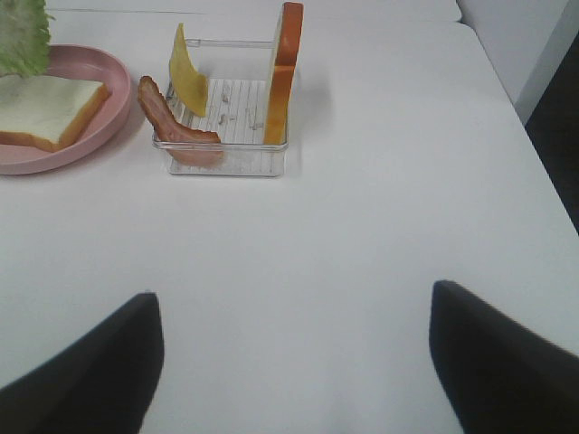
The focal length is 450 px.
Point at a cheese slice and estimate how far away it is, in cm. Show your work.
Pixel: (288, 32)
Edge pixels: (269, 71), (292, 74)
Size in pixels = √((292 − 269)² + (74 − 71)²) = 23 px
Actual size ≈ 2.1 cm
Depth = focal length × actual size / size in pixels = 450 × 2.1 / 23 = 41.1 cm
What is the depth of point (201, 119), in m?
0.53
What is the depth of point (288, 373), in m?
0.34
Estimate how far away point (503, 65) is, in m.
0.58
